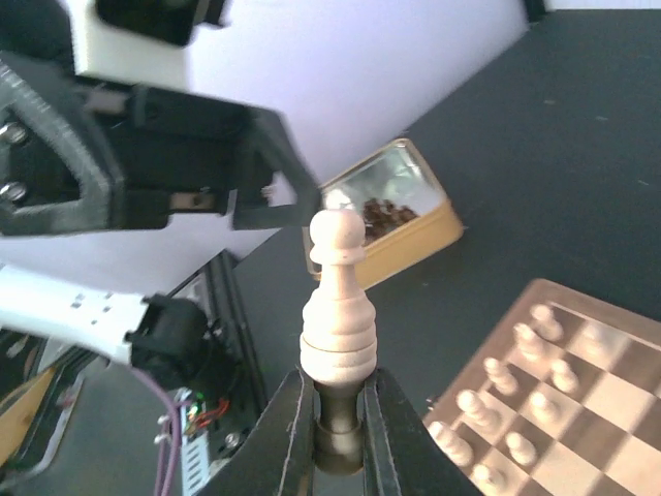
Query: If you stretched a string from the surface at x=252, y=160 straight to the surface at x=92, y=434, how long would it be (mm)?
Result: 633 millimetres
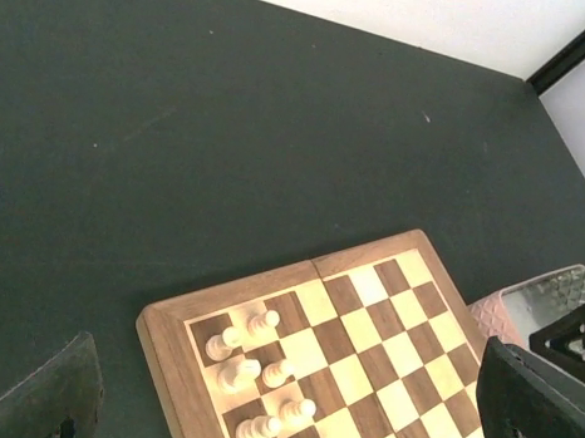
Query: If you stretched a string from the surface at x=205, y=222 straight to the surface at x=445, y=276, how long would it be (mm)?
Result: 233 millimetres
